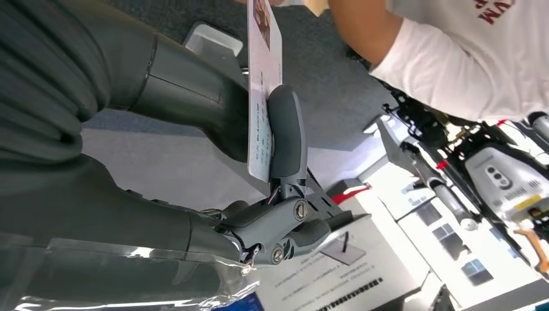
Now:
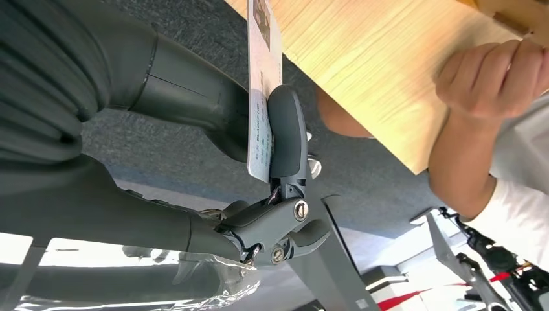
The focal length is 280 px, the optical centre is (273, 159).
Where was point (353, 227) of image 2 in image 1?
[311, 145]
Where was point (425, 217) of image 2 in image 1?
[375, 124]
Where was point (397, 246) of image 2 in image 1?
[355, 158]
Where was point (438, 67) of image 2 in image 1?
out of view
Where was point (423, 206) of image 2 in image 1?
[372, 113]
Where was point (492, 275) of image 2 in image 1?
[430, 155]
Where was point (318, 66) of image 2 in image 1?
out of view
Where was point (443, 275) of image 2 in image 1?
[396, 175]
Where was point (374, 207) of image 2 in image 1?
[326, 120]
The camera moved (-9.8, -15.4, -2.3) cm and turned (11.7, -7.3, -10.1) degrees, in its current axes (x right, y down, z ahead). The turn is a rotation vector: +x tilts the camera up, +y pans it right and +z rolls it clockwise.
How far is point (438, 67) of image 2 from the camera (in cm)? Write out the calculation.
Match in image 1: out of view, so can't triangulate
Depth ≈ 32.5 cm
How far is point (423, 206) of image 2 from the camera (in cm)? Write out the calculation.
Match in image 1: (372, 113)
Lens distortion: small
Without the rotation = (372, 113) rotated by (-11.7, 7.3, 10.1) degrees = (415, 192)
Shift in y = 192 - 206 = -14 px
Pixels from centre = 192 - 159 = 33 px
Depth = (focal length · move down - pixels from centre · move ahead) / shift = (280 · (-15.4) - 33 · (-2.3)) / (-14) = (-4312 - (-75.9)) / (-14) = -4236.1 / (-14) = 302.6 cm
